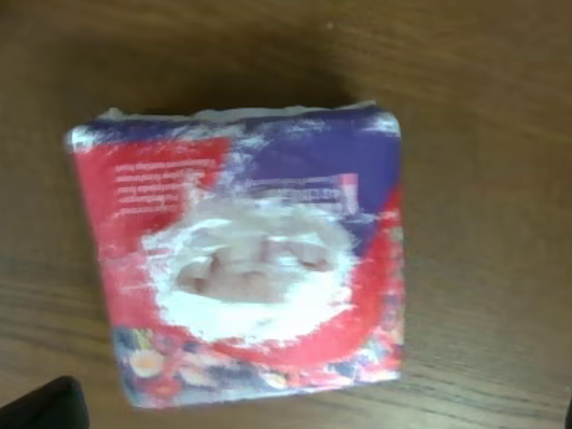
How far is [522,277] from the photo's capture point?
0.270 m

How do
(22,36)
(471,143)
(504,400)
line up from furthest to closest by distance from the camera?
(504,400)
(471,143)
(22,36)

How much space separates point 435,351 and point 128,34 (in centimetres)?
23.5

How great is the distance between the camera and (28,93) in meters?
0.238

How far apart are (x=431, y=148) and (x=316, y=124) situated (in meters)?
0.118

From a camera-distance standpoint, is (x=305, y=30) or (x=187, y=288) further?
(x=305, y=30)

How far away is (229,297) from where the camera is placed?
0.551 ft

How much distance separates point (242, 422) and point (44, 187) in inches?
6.40

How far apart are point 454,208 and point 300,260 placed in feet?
0.434

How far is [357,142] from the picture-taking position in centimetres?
16.0

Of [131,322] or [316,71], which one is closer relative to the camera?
[131,322]

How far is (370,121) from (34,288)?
19.2 cm

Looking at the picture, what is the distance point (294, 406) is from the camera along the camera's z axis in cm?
27.0

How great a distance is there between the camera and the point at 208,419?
0.267 metres

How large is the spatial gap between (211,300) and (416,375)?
0.525 feet

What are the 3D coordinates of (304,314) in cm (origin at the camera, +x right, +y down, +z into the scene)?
(0.7, 3.6, 17.0)

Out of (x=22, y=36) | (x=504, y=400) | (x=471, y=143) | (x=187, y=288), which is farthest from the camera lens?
(x=504, y=400)

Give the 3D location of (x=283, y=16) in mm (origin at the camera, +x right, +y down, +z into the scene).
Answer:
(-1, -98, 241)

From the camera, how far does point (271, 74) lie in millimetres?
244

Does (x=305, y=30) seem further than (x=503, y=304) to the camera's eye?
No

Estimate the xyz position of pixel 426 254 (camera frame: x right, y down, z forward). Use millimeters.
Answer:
(79, 22, 263)

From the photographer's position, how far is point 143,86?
0.240 meters

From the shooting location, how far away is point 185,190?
0.161 meters
